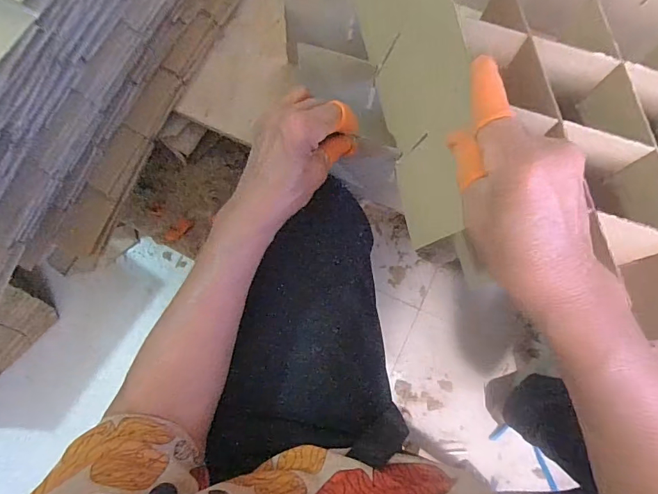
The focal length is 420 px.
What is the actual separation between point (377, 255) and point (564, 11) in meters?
0.456

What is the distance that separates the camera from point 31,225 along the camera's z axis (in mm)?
410

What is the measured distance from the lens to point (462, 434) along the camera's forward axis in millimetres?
765

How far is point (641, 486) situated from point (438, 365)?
556mm

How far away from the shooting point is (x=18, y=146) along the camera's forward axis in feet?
1.223

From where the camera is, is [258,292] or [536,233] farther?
[258,292]

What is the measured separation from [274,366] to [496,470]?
1.927 feet

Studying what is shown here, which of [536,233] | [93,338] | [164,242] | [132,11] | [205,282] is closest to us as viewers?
[536,233]

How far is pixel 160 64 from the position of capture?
486mm

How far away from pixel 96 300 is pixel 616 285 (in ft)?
3.103

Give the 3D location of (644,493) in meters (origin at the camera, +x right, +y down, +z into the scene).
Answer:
(0.183, 0.144, 0.240)

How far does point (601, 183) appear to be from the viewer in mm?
440

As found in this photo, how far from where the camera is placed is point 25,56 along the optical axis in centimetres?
31.9

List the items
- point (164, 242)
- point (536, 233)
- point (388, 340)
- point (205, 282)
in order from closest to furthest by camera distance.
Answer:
point (536, 233) → point (205, 282) → point (164, 242) → point (388, 340)

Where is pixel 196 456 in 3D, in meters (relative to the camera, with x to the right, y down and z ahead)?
(-0.099, 0.156, 0.295)

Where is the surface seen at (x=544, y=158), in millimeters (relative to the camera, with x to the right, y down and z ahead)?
(105, -43, 213)

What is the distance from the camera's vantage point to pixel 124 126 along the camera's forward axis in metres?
0.480

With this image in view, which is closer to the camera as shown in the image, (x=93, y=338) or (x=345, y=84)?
(x=345, y=84)

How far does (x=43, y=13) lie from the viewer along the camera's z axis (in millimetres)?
318

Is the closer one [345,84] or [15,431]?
[345,84]

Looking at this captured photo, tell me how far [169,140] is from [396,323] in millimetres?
518

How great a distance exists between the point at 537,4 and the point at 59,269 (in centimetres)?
87.2

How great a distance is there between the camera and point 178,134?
0.529m
